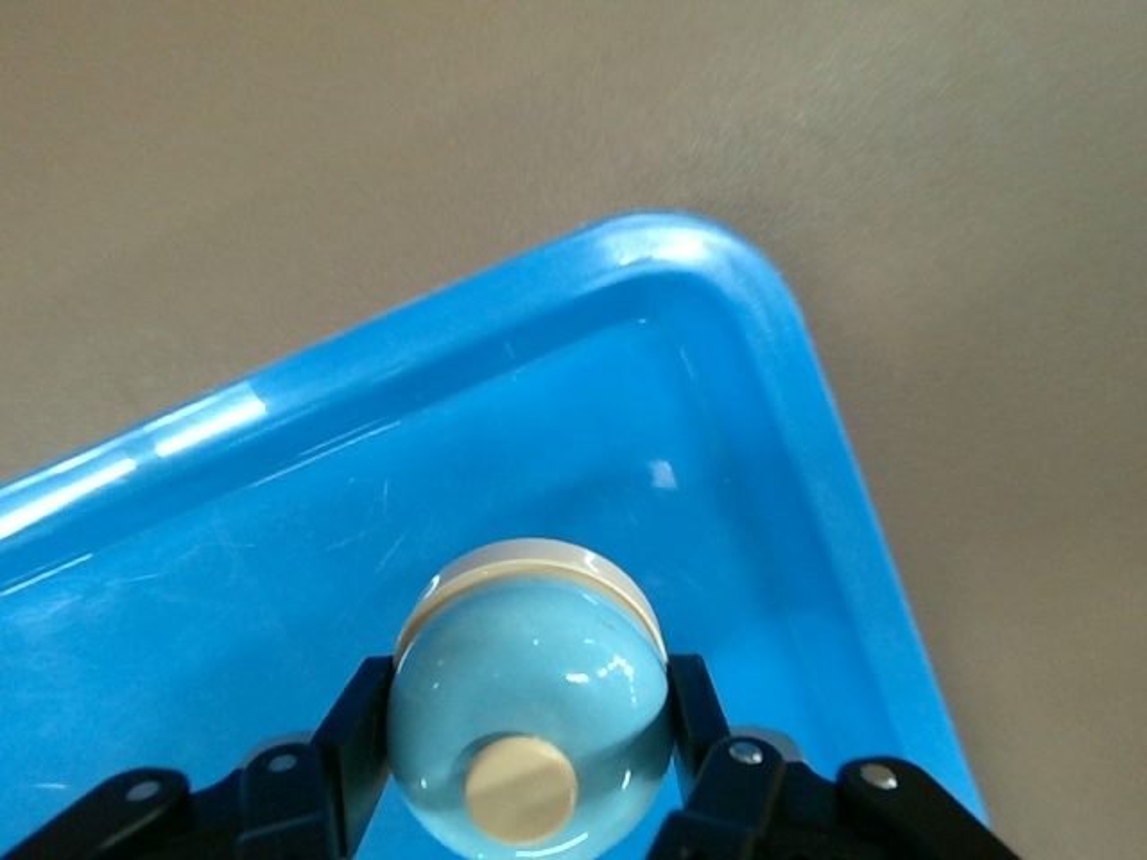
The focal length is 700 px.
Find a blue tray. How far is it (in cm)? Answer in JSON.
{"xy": [235, 538], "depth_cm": 19.0}
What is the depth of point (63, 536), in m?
0.165
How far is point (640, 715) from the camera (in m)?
0.125
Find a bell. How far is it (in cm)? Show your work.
Position in the image: (538, 638)
Edges: (389, 698), (667, 698)
Size in the image = 667 - 389 = 278 px
Real size ≈ 5.2 cm
Distance from the camera = focal length × real size / size in the image = 700 × 5.2 / 278 = 13.1 cm
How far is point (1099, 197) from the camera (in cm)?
18.8
